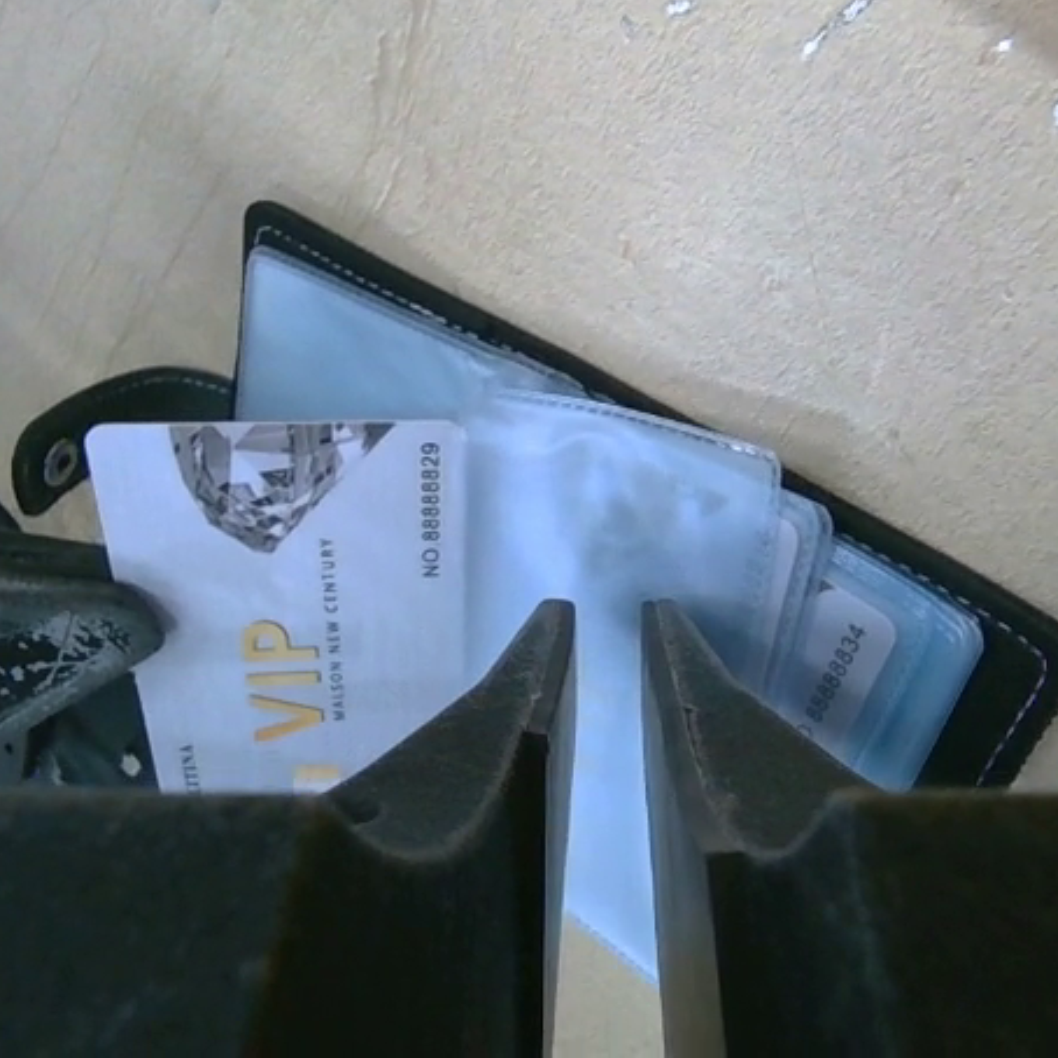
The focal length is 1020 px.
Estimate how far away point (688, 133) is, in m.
0.14
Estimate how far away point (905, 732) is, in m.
0.14
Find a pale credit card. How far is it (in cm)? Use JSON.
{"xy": [280, 523], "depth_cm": 15.6}
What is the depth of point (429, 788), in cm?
7.9
